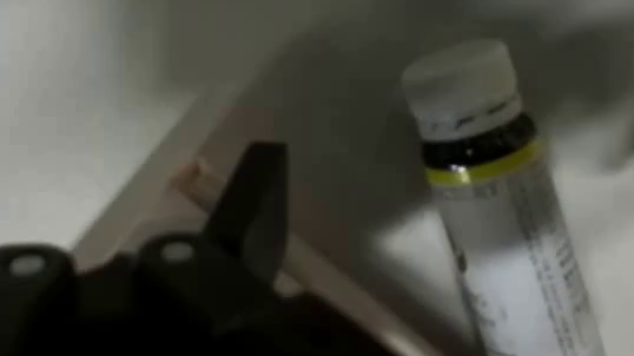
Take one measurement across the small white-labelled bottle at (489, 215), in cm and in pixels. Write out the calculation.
Physical size ≈ 2.3 cm
Edge pixels: (443, 230), (556, 196)
Size in pixels = √((556 − 443)² + (230 − 196)²) = 118 px
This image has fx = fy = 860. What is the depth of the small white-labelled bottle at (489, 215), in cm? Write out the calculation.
Depth = focal length × physical size / size in pixels = 860 × 2.3 / 118 = 16.8 cm
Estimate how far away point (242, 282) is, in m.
0.11
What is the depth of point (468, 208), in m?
0.17
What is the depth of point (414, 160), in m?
0.19
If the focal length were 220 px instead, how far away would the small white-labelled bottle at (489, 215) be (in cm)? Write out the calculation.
Depth = focal length × physical size / size in pixels = 220 × 2.3 / 118 = 4.3 cm
